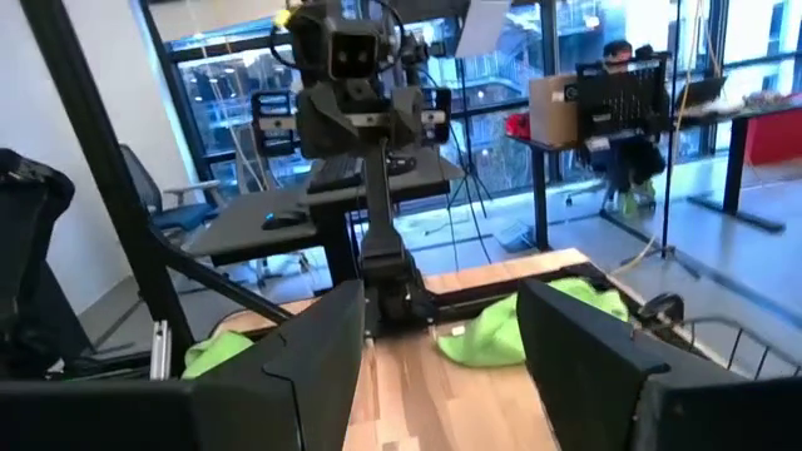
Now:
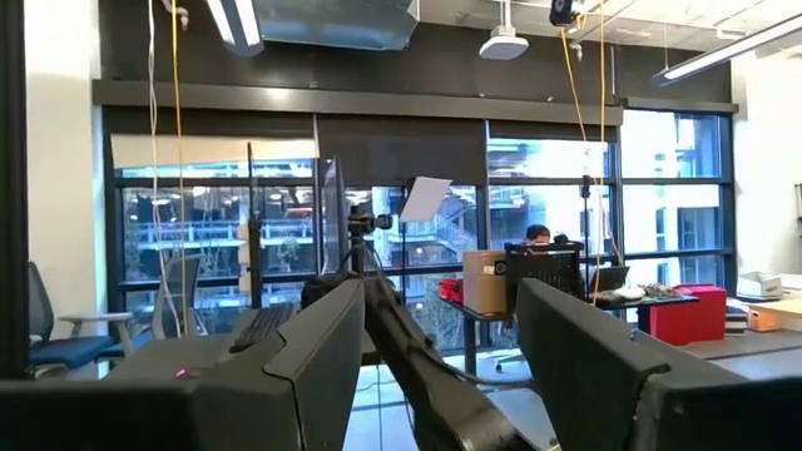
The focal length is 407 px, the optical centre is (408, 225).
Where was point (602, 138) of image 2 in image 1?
out of view
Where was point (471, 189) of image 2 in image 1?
[535, 12]
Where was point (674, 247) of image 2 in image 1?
[791, 49]
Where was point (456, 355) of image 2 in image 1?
[526, 192]
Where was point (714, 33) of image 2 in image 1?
out of view
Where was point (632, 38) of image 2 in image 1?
out of view
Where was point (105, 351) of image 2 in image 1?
[208, 215]
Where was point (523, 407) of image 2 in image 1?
[594, 234]
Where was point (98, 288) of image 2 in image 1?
[186, 162]
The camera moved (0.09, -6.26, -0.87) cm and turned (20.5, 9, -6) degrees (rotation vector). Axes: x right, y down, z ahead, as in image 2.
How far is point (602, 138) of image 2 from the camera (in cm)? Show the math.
Same point in image 1: out of view, so can't triangulate
Depth ≈ 400.4 cm
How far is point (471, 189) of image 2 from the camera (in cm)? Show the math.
Same point in image 1: (535, 12)
Lens distortion: small
Without the rotation = (535, 12) rotated by (-20.5, -9, 6) degrees = (469, 187)
Disparity in x = 469 − 471 = -2 px, too small to triangulate
Depth ≈ 378.9 cm
